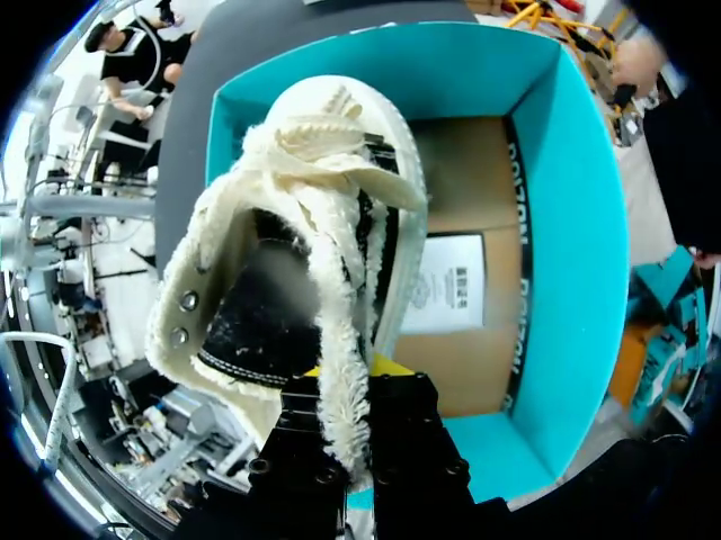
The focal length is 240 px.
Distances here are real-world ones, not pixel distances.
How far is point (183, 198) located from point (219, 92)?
30.1 cm

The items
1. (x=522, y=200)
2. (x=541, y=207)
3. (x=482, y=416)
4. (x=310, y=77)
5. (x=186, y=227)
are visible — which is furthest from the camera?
(x=186, y=227)

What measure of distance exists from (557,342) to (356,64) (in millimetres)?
295

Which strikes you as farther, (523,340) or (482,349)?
(482,349)

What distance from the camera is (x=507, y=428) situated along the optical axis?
0.21 m

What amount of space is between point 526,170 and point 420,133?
0.419 ft

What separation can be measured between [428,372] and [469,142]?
0.28 m

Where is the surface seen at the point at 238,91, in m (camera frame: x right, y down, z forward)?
(-0.101, -0.144, 0.137)

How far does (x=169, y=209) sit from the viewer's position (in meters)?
0.35

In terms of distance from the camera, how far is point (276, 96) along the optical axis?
0.523ft

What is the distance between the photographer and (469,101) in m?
0.19

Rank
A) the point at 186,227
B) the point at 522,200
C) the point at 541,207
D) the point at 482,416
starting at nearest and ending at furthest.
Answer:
1. the point at 541,207
2. the point at 522,200
3. the point at 482,416
4. the point at 186,227

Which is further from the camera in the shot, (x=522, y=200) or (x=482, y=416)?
(x=482, y=416)

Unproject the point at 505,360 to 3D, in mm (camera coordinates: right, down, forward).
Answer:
(178, 117, 240)

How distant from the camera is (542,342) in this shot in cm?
18.2

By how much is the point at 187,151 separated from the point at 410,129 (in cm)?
40.9

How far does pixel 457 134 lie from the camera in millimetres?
230

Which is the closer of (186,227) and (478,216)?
(478,216)

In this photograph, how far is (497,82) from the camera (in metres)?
0.14

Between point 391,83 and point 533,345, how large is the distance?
29.6cm

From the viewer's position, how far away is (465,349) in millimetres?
254

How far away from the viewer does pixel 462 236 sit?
247 millimetres

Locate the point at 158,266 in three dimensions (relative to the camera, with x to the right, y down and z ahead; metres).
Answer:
(-0.442, -0.001, 0.379)
